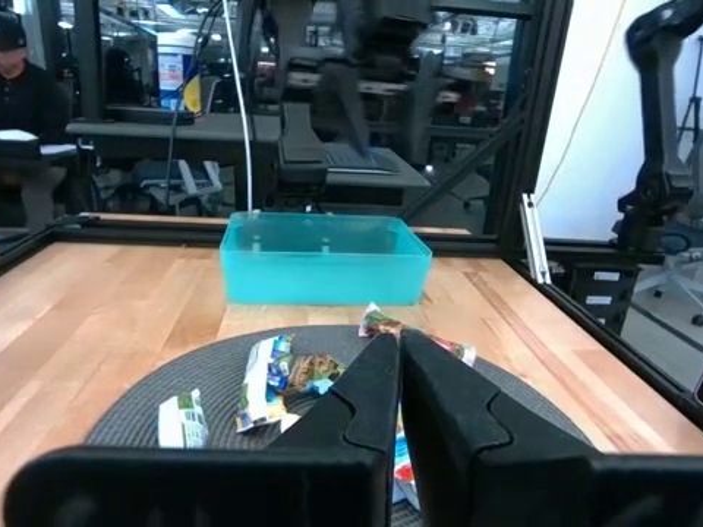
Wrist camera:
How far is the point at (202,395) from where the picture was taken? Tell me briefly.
Somewhere near 0.389 m.
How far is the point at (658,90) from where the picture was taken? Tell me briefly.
Somewhere near 0.745 m.
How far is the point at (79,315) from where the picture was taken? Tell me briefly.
Somewhere near 0.501 m.
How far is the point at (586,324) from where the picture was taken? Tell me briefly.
Somewhere near 0.577 m.
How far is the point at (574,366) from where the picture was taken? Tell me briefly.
Somewhere near 0.481 m.
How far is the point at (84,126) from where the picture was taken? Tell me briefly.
Somewhere near 1.009 m.
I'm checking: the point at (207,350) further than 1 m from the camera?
no
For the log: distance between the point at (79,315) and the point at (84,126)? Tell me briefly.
That's roughly 0.682 m.
